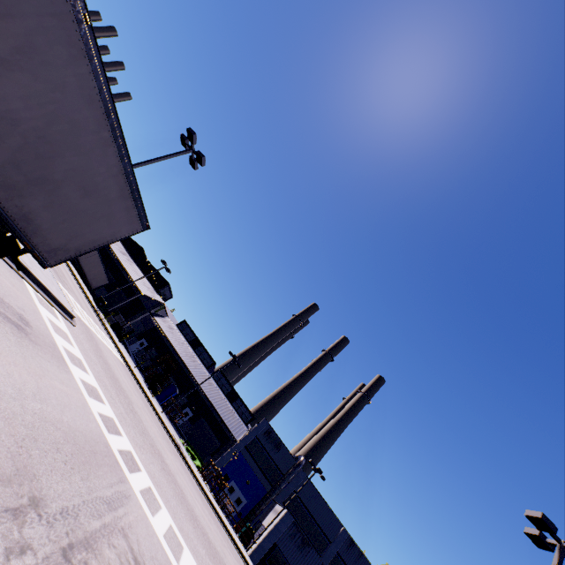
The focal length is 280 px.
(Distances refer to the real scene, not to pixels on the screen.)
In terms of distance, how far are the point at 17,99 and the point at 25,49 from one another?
787 mm

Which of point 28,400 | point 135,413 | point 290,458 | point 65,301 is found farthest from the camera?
point 290,458

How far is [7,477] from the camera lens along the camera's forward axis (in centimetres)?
370

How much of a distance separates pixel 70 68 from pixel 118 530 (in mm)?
8828

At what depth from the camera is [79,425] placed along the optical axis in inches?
282

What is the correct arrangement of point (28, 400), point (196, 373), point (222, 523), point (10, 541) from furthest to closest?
point (196, 373) → point (222, 523) → point (28, 400) → point (10, 541)

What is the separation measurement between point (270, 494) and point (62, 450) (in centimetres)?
3717

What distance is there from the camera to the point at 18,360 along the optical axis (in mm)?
6086

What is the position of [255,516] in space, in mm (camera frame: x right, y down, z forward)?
(-3181, 27587, 33375)

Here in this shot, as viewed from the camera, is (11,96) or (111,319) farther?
(111,319)

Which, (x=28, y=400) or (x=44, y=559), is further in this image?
(x=28, y=400)

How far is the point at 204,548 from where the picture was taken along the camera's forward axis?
480 inches

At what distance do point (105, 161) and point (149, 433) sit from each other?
16.2 meters

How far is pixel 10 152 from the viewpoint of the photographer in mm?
5211

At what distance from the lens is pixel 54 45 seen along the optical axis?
461 cm

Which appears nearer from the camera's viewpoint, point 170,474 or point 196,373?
point 170,474

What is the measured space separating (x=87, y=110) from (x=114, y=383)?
1454 centimetres

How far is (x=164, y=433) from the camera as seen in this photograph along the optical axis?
24688 millimetres

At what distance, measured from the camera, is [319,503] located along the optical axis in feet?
119

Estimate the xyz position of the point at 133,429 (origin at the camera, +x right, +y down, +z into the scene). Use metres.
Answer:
(-6.92, 6.84, 13.15)

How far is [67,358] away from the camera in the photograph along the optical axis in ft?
31.9

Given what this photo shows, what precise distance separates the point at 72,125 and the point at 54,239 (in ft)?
9.47

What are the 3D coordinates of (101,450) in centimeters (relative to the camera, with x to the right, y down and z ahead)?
(-484, 450, 757)
